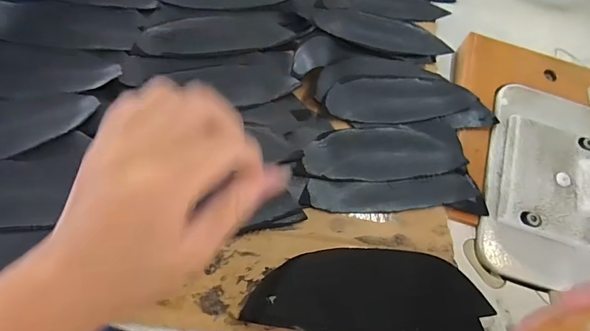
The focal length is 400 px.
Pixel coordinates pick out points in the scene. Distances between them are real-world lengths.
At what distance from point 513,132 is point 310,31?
0.20 metres

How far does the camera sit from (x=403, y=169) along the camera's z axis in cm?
32.9

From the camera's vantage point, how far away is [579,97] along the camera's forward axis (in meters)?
0.38

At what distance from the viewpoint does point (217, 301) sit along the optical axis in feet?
0.87

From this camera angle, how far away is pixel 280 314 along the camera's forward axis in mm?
266

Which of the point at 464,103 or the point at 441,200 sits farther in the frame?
the point at 464,103

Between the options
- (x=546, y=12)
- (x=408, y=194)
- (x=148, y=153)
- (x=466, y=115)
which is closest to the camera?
(x=148, y=153)

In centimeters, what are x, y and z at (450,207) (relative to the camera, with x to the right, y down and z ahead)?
(12.7, 3.4, 32.5)

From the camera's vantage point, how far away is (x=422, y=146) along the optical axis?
0.34 meters

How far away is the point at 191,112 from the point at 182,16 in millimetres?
219

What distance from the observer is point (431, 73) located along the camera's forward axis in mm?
380

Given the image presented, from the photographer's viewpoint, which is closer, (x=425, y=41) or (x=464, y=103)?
(x=464, y=103)

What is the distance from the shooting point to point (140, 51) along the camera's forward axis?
33.6 cm

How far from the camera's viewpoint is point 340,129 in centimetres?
33.8

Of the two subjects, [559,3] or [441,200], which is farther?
[559,3]

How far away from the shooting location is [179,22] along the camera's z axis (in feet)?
1.18

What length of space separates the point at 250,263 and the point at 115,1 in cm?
26.5

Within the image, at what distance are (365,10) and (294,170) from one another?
194 mm

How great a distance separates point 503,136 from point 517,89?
53mm

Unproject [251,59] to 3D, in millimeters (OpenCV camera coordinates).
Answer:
(-39, -94, 352)

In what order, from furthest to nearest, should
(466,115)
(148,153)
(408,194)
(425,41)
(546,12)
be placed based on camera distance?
1. (546,12)
2. (425,41)
3. (466,115)
4. (408,194)
5. (148,153)

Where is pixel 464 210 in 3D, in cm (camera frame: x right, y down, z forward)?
(13.9, 3.7, 32.6)

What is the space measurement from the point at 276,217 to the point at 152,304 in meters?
0.10
